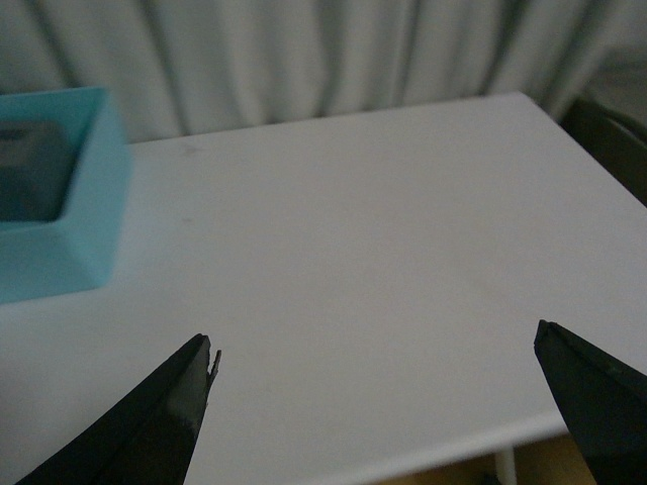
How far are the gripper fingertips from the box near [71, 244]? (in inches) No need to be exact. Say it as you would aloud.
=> fourteen inches
